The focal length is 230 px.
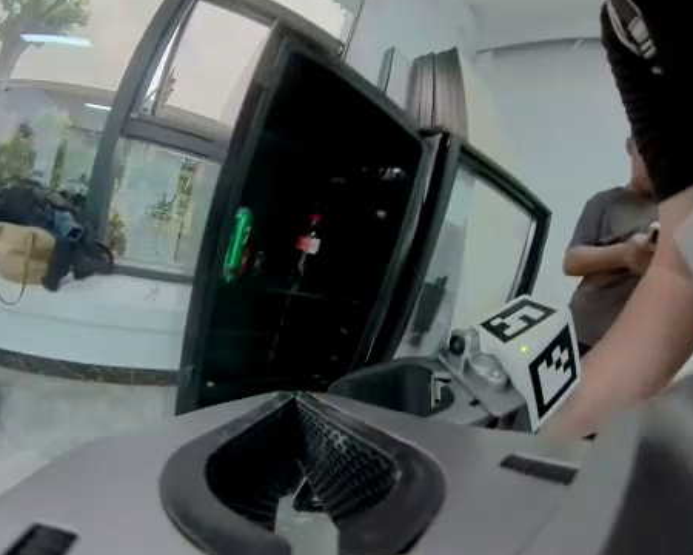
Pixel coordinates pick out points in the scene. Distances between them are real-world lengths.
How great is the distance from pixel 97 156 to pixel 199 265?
937mm

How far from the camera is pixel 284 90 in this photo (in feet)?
1.04

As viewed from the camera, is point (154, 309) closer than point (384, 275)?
No

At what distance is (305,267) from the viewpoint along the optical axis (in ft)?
1.89

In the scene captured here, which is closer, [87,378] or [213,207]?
[213,207]

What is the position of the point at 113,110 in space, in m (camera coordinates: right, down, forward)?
(-0.856, -0.686, 0.505)

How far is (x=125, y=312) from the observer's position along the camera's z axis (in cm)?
58.0

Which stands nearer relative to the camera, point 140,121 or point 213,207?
point 213,207

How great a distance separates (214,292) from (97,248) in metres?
0.80

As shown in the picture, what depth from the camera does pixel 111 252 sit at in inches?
25.53

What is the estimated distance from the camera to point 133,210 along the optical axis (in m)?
0.72

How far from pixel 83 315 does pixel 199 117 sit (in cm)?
96.1

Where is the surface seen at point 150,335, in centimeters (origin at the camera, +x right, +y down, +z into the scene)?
(-71.9, 21.8, 65.5)

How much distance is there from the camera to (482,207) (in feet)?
1.70

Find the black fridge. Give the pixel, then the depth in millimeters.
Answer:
(307,264), 574 millimeters

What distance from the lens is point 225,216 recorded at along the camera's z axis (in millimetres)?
259

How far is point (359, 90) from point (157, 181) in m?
0.95

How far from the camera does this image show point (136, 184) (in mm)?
706
